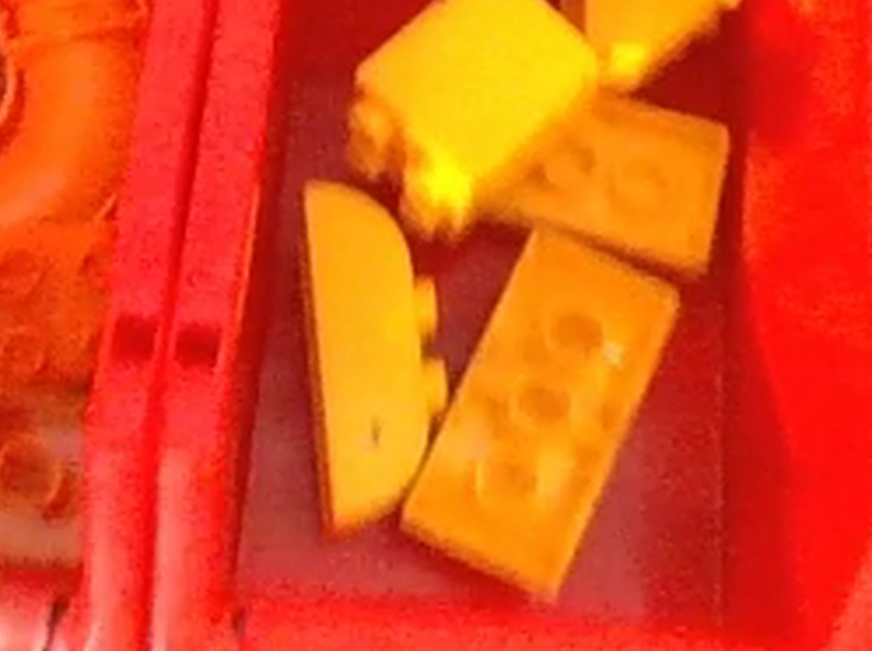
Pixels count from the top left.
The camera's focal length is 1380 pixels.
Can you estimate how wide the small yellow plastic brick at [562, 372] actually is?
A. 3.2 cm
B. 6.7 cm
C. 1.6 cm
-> A
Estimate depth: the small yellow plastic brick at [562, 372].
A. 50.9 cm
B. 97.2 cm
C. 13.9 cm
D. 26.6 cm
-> D
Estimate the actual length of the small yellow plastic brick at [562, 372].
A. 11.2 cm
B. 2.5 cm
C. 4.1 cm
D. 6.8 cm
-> D
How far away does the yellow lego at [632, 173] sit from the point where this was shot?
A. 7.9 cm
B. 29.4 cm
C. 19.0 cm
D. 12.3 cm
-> B
